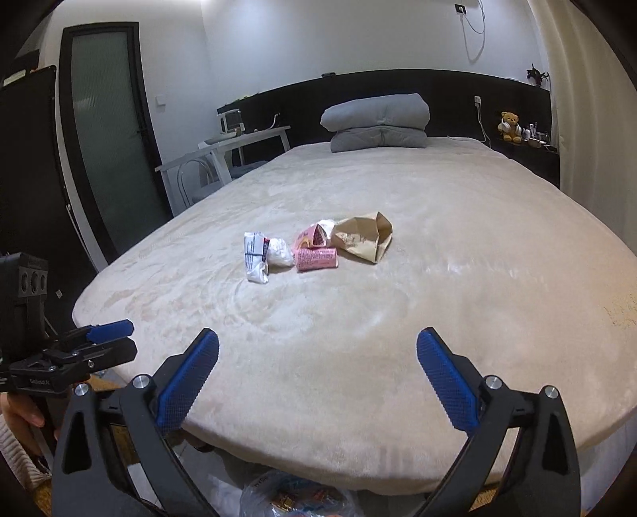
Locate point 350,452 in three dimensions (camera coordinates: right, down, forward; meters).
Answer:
(0.032, 0.169, 0.169)

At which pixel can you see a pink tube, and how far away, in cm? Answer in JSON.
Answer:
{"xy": [317, 259], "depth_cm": 37.1}

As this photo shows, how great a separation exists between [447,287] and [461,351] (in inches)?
3.77

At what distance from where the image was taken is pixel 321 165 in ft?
3.59

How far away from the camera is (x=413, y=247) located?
36.5cm

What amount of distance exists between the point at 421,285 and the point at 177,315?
357mm

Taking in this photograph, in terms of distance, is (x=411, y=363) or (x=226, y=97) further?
(x=226, y=97)

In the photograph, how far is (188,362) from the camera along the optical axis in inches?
3.10

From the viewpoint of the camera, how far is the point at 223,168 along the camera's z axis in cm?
121.3

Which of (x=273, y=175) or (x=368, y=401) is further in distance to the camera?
(x=273, y=175)

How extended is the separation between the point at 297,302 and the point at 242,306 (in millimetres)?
82

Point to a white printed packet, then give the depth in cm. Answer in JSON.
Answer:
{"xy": [255, 259], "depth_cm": 37.7}

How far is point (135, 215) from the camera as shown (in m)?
1.30

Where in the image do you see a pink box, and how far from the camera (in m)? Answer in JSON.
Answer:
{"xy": [313, 238], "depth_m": 0.386}

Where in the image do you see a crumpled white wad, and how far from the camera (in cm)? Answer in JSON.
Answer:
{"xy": [281, 253], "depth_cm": 39.0}

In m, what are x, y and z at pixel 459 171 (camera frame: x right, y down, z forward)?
(0.506, -0.325, 0.703)

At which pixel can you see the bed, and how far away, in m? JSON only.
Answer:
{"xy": [478, 278], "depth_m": 0.274}

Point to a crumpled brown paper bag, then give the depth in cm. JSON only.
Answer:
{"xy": [364, 237], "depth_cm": 38.0}

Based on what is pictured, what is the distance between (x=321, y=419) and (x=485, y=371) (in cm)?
16.7

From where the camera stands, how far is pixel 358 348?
0.24m

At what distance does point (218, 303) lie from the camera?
0.34 m

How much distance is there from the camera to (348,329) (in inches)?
10.20

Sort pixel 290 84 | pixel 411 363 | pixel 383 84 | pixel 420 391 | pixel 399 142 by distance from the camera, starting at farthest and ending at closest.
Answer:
pixel 290 84
pixel 383 84
pixel 399 142
pixel 411 363
pixel 420 391
